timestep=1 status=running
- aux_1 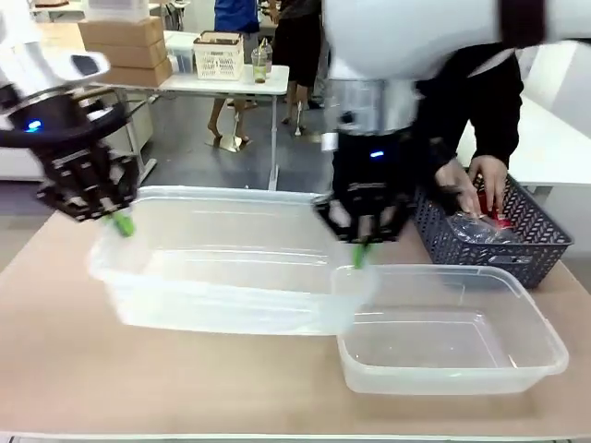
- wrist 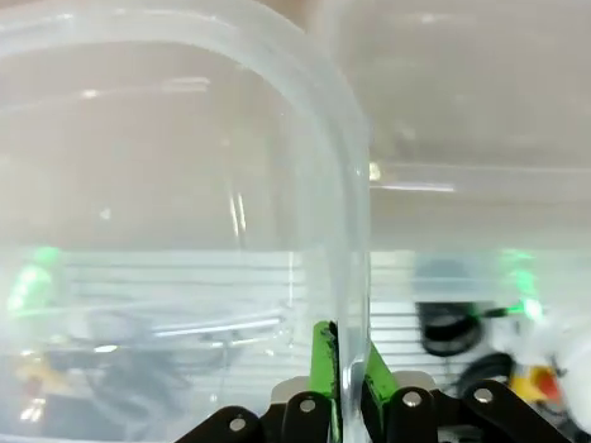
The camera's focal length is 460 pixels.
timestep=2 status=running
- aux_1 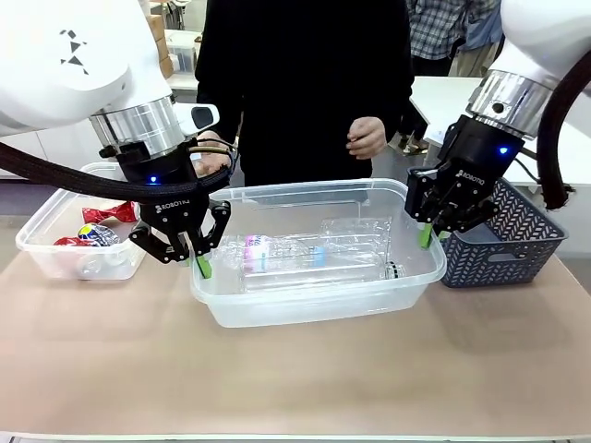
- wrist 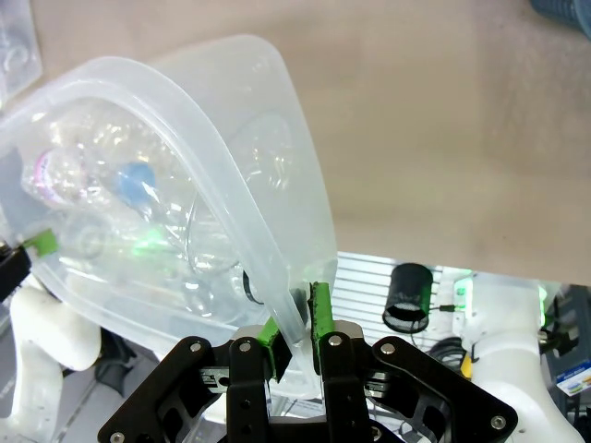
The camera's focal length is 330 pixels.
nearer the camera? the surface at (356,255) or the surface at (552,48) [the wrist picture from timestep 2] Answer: the surface at (552,48)
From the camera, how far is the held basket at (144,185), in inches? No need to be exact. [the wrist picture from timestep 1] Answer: approx. 13 inches
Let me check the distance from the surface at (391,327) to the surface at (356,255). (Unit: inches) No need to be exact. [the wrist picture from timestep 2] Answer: approx. 6 inches
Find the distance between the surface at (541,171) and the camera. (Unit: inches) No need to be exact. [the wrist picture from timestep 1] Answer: approx. 13 inches
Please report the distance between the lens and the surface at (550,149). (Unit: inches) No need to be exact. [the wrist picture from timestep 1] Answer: approx. 13 inches
